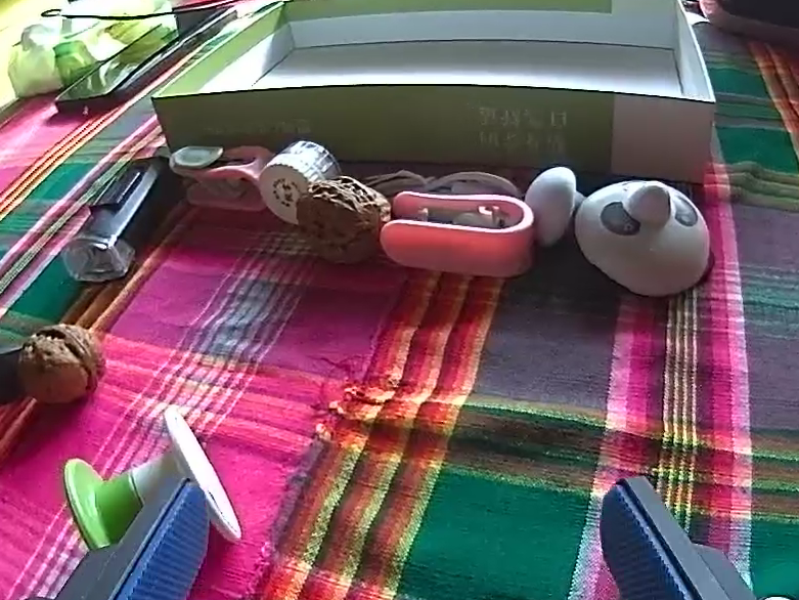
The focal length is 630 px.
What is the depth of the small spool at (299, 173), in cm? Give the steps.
Physical span ~ 3.1 cm
Edge pixels: (268, 208), (323, 147)
Span in pixels = sqrt((323 - 268)**2 + (208 - 147)**2) = 82 px
Depth = focal length * physical span / span in pixels = 630 * 3.1 / 82 = 23.8 cm
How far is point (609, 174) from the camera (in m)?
0.225
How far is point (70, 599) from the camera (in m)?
0.073
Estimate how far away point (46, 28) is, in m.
0.413
